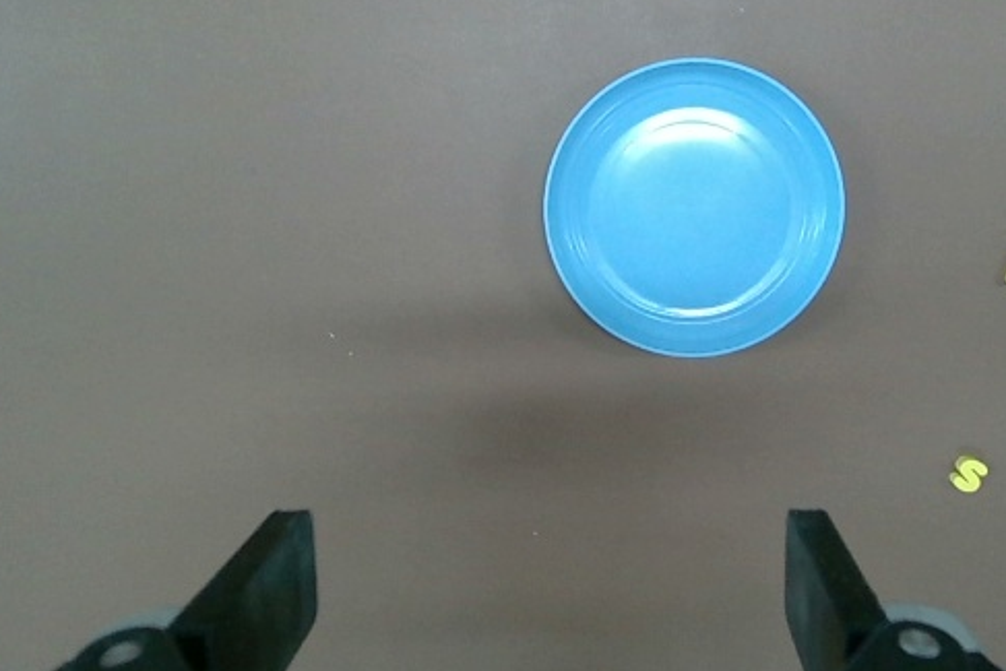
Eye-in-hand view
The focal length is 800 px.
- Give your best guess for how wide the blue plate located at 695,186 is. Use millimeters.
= 198
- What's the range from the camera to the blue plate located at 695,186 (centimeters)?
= 54
